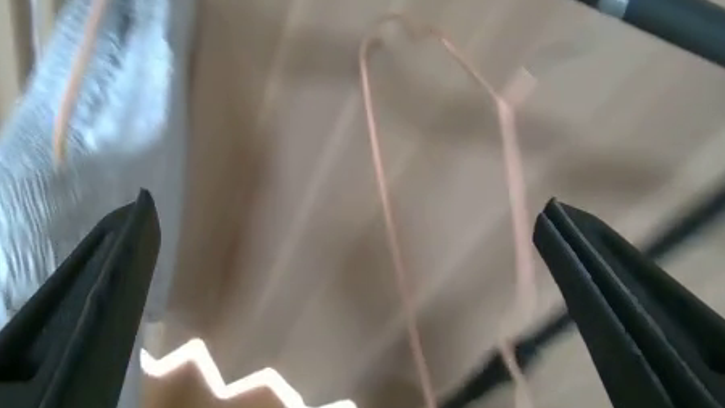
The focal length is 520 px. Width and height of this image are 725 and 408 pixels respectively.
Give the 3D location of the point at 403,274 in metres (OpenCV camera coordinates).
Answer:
(0.065, 0.114, 0.835)

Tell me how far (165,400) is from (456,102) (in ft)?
2.846

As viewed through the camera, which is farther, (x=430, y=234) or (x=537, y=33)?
(x=430, y=234)

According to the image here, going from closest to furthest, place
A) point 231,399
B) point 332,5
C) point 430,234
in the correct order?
1. point 332,5
2. point 430,234
3. point 231,399

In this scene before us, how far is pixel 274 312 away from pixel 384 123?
1.552ft

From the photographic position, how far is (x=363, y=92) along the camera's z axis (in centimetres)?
59.3

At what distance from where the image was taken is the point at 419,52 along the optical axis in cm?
55.7

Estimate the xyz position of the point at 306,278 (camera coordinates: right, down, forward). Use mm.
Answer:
(-93, 124, 862)

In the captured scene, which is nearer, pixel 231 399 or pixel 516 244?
pixel 516 244

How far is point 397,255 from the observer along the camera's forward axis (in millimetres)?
798

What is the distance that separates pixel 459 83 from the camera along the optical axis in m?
0.585

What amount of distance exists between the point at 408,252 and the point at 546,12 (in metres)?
0.389

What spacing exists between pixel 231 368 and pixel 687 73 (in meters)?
0.977

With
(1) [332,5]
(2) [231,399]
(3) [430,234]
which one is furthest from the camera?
(2) [231,399]

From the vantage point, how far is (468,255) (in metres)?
0.794

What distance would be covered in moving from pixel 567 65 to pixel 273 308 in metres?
0.621

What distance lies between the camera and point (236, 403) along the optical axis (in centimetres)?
110.9

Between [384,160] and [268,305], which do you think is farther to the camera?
[268,305]

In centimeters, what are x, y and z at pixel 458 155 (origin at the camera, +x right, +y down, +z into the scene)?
(11.6, -5.8, 65.9)

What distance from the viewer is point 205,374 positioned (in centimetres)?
111.4

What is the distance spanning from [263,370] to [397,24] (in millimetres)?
842

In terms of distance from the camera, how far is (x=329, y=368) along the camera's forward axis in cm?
106.8

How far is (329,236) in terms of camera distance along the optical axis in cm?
77.9
